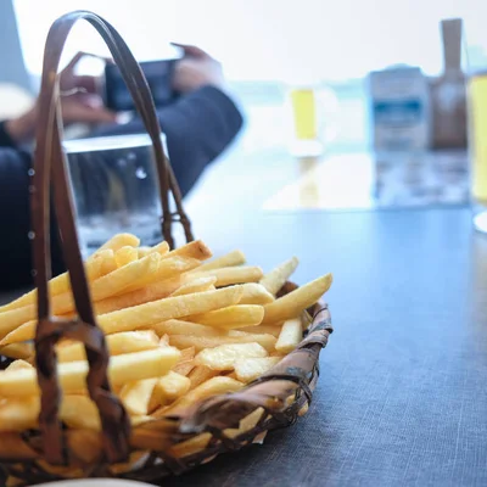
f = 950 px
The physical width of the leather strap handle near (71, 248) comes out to 70 millimetres.
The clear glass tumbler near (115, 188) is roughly 73 millimetres across.
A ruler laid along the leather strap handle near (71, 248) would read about 198 millimetres.
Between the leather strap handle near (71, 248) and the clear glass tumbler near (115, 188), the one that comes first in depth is the leather strap handle.
